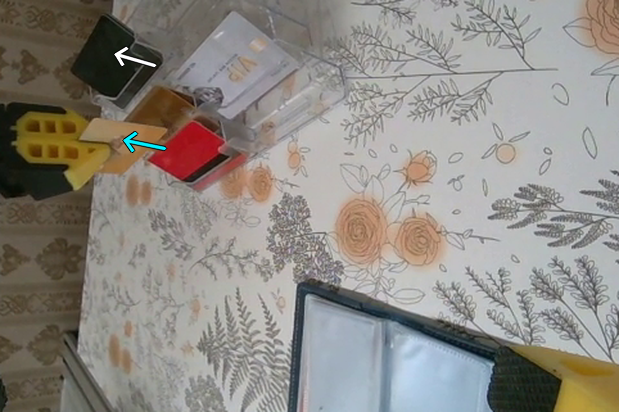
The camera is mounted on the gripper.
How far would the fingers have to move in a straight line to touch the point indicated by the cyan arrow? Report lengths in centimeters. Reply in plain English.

Around 30.3 centimetres, I'd say.

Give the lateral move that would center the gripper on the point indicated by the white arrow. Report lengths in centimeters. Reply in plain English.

Roughly 9.7 centimetres to the left.

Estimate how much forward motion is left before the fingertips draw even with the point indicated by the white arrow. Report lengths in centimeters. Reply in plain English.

33.2 centimetres or so.

